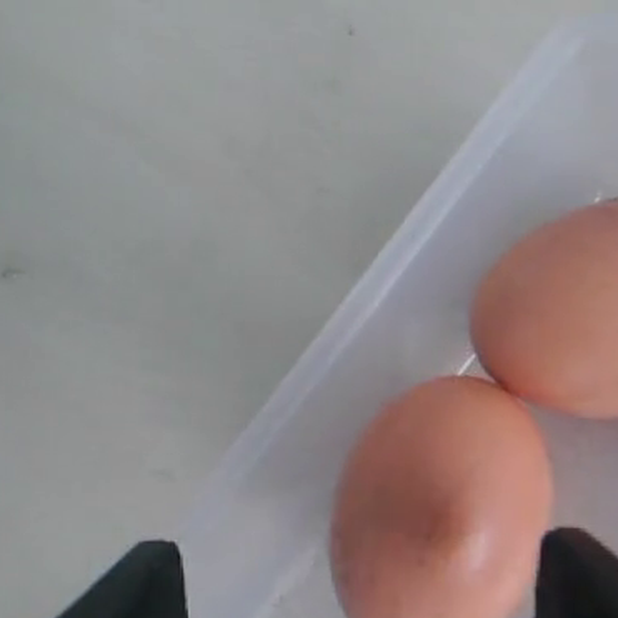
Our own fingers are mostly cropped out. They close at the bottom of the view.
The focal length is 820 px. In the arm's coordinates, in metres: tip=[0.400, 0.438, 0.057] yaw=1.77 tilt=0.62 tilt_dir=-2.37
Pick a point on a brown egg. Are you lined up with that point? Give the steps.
Brown egg: pixel (442, 508)
Going straight down, the gripper lands at: (409, 581)
Offset right in the image ≈ 0.007 m
Offset up in the image ≈ 0.013 m
Image right, in the arm's axes = (cos(yaw), sin(yaw)) = (cos(1.77), sin(1.77)) = (-0.198, 0.980)
Image up, in the arm's axes = (-sin(yaw), cos(yaw)) = (-0.980, -0.198)
Move = offset right * image right + offset up * image up = 0.007 * (-0.198, 0.980) + 0.013 * (-0.980, -0.198) = (-0.014, 0.004) m
Target = tip + move = (0.400, 0.438) + (-0.014, 0.004) = (0.386, 0.442) m
Length of the move = sqrt((-0.014)^2 + 0.004^2) = 0.015 m
Lined up (within 0.02 m)? 0.015 < 0.02, so yes
